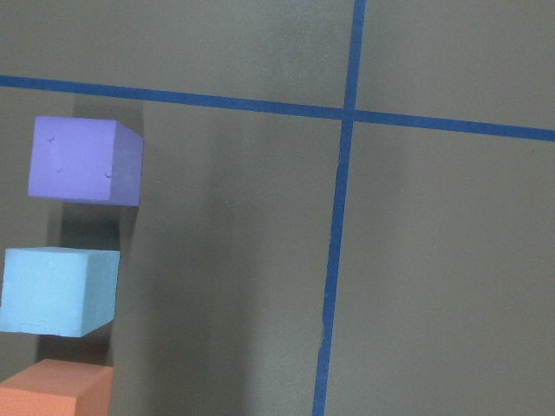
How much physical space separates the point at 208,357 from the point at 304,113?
22.8 centimetres

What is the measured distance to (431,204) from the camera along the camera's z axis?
0.352 metres

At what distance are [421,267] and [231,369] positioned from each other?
18.6cm

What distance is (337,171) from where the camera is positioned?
353 millimetres

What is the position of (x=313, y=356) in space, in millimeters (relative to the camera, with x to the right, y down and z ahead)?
(31, 129, 344)

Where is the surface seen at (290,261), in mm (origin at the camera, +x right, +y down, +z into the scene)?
(12, 48, 348)

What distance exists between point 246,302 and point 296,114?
17.0 centimetres

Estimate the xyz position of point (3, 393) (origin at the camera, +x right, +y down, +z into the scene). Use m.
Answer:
(-0.194, 0.132, 0.280)

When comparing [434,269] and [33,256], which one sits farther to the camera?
[434,269]

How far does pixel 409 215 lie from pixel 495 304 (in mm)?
107

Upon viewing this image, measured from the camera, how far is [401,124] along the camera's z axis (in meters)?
0.355

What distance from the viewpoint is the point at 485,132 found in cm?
35.5

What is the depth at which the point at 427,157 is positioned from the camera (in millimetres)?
354

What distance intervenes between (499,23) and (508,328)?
0.273m

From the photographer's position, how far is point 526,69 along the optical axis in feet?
1.177

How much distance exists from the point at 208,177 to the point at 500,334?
0.289 meters

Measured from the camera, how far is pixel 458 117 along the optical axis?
14.02 inches

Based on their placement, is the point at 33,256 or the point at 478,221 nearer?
the point at 33,256

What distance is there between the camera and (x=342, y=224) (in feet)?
1.149

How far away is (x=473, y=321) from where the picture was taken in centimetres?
34.6

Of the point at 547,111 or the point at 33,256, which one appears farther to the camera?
the point at 547,111
